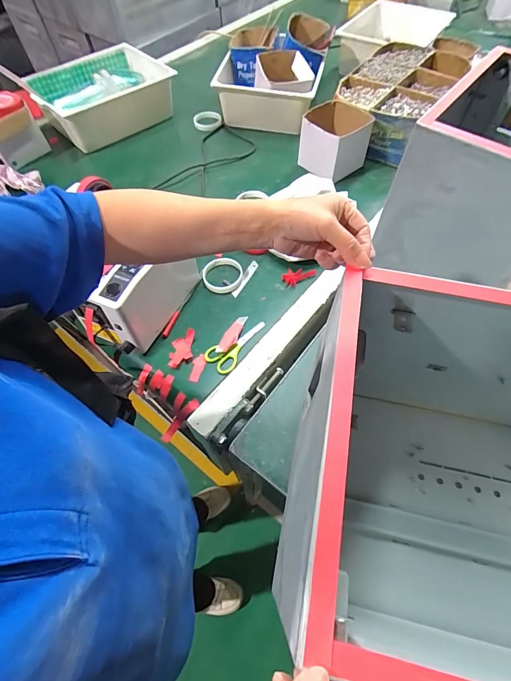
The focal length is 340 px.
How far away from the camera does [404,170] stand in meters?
0.507

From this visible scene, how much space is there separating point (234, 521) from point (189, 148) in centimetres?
120.7

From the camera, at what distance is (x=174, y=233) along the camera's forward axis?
13.26 inches

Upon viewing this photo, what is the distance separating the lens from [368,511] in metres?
0.492

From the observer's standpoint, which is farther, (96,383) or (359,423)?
(359,423)

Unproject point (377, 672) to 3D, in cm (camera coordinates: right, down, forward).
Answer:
(6.8, 18.4, 19.0)

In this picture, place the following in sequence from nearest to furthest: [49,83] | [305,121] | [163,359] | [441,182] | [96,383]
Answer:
[96,383], [441,182], [163,359], [305,121], [49,83]

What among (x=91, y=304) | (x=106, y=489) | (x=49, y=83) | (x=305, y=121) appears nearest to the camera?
(x=106, y=489)

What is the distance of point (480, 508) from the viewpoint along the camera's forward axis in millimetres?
507

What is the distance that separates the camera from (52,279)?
0.309m

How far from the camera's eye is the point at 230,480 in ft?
4.006

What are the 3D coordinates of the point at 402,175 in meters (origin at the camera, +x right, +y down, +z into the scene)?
(0.220, -0.246, 0.514)

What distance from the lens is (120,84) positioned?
1041 mm

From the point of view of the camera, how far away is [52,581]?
19.7cm

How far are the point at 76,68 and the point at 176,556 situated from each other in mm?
1318

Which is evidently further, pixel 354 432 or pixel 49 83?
pixel 49 83

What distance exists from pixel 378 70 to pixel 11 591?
122.2cm

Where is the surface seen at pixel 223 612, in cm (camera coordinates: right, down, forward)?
(-9.3, 78.4, 99.3)

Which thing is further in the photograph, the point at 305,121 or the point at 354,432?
the point at 305,121

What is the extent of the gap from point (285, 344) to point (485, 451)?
0.363 meters

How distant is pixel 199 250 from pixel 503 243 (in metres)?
0.428

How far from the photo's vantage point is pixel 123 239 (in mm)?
339

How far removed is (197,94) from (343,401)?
1152mm
